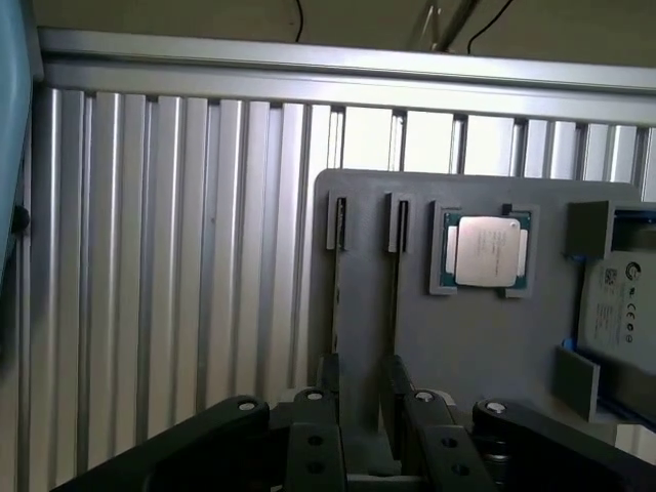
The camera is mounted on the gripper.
closest to cam between the grey holder plate at pixel (472,349) and the silver hard drive at pixel (624,308)? Tell me briefly.
=> Going with the silver hard drive.
Give me the range from the camera to the processor chip at pixel (487,251). Answer in a sentence.
=> I'd say 24.4 centimetres.
Say which is more distant from the camera: the spot at (562,357) or the spot at (616,42). Answer in a sentence.
=> The spot at (616,42) is further away.
How far off is the spot at (177,297) from whoever took this picture? Tell me briefly.
=> Around 26.7 centimetres.
